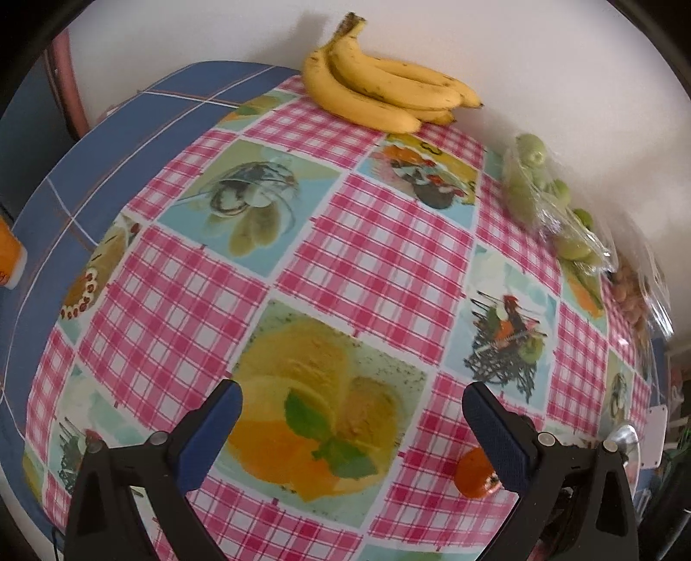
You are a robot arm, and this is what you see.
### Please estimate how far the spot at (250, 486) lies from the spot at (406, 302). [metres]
0.15

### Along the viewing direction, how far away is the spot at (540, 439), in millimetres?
61

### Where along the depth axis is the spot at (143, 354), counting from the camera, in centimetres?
13

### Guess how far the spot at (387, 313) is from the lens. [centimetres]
17

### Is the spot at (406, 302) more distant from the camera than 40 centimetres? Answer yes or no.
no

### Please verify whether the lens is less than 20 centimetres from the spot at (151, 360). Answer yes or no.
yes

